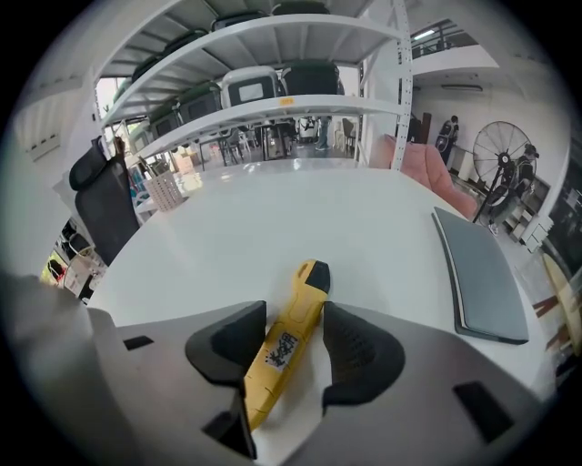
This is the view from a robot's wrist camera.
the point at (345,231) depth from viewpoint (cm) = 19.1
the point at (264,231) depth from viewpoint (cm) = 20.8
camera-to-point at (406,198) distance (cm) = 24.9
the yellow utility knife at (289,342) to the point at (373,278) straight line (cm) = 10.6
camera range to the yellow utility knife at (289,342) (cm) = 8.8
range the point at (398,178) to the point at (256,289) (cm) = 46.3
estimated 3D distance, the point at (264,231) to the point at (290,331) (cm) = 14.6
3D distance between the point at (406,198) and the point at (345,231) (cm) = 19.8
